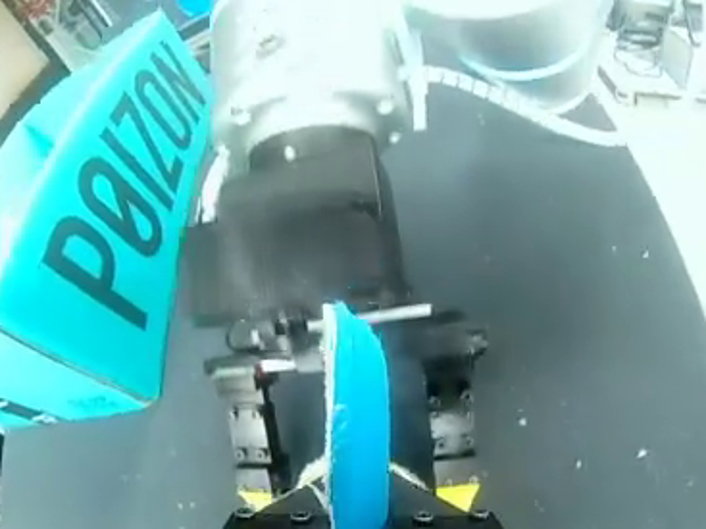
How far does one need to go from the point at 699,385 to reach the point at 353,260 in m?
0.214

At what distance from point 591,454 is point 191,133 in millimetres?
450

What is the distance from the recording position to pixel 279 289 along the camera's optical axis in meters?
0.131

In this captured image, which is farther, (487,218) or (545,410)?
(487,218)

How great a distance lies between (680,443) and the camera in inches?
6.00

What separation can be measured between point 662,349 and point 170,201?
0.398 m

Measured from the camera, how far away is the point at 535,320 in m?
0.219

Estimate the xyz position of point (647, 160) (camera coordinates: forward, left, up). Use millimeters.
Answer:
(1095, -989, 406)

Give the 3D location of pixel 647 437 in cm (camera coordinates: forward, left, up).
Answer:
(16.2, -16.0, -8.6)

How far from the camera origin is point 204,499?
21.8cm

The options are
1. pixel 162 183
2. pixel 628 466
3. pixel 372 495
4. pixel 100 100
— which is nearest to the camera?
pixel 372 495

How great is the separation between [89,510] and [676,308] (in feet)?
1.510

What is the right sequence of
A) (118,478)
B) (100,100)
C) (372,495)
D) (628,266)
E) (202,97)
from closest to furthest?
(372,495), (628,266), (118,478), (100,100), (202,97)

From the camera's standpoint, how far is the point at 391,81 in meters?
0.171

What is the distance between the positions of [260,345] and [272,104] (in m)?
0.109

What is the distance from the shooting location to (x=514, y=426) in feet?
0.628

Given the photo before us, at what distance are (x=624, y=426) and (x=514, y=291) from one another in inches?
4.10

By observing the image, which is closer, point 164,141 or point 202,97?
point 164,141

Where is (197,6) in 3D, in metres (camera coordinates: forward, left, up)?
(1.003, 0.475, 0.820)

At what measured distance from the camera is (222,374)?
18.7 centimetres

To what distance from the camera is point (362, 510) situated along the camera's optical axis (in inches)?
3.37

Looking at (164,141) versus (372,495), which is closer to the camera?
(372,495)

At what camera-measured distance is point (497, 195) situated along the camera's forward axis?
0.903ft
